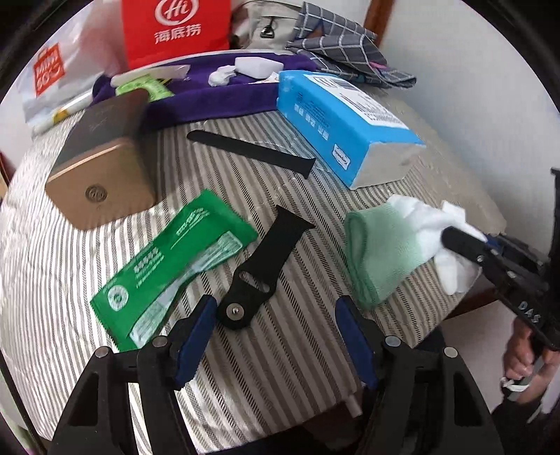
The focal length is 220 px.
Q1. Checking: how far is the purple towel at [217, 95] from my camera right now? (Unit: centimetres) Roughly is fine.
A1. 19 centimetres

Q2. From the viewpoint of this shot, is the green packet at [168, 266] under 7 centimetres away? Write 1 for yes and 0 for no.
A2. 0

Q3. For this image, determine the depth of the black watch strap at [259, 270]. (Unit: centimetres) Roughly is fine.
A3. 14 centimetres

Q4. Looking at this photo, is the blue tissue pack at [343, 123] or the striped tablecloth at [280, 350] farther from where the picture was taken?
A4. the blue tissue pack

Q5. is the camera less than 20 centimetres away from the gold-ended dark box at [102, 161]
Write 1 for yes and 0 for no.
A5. 1

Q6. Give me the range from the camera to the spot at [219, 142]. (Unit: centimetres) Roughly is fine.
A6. 19 centimetres

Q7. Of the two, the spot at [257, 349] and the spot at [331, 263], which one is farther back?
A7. the spot at [331, 263]

